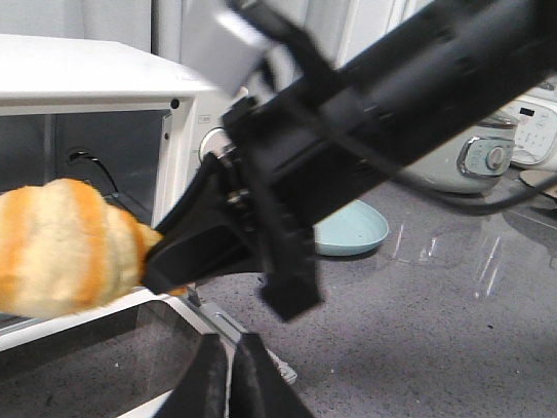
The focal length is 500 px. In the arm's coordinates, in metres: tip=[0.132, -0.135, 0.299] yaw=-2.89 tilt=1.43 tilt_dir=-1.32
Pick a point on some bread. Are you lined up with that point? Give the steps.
Bread: at (27, 247)
Spot straight below the gripper: below the picture
Gap right in the picture: about -0.090 m
Gap up in the picture: about 0.115 m
Picture right, in the arm's axes = (cos(yaw), sin(yaw)) = (cos(-2.89), sin(-2.89)) = (-0.969, -0.249)
Picture up, in the arm's axes = (-sin(yaw), cos(yaw)) = (0.249, -0.969)
Move = gap right * picture right + gap up * picture up = -0.090 * (-0.969, -0.249) + 0.115 * (0.249, -0.969) = (0.116, -0.089) m
Goal = tip + move = (0.132, -0.135) + (0.116, -0.089) = (0.248, -0.224) m
Length of the move = sqrt(0.116^2 + (-0.089)^2) = 0.146 m
Lined up (within 0.02 m)? 0.146 >= 0.02, so no
